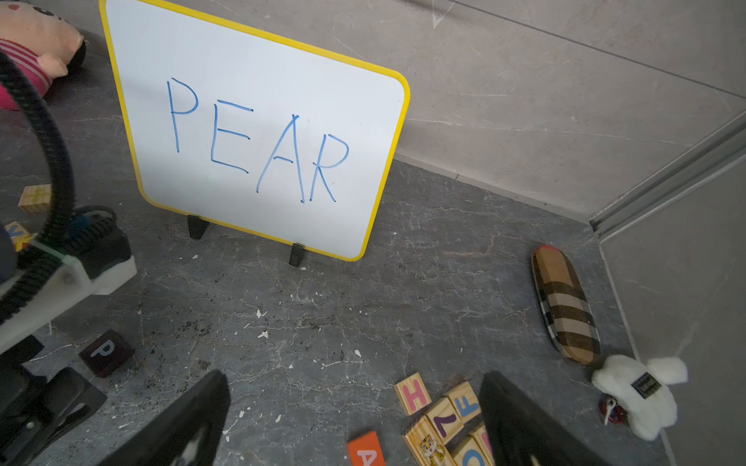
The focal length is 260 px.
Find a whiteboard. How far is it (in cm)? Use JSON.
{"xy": [258, 133], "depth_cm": 28.1}
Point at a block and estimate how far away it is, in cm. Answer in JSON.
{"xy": [365, 450], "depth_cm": 25.3}
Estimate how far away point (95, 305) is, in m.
0.29
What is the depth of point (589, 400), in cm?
33.2
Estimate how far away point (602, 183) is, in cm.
48.5
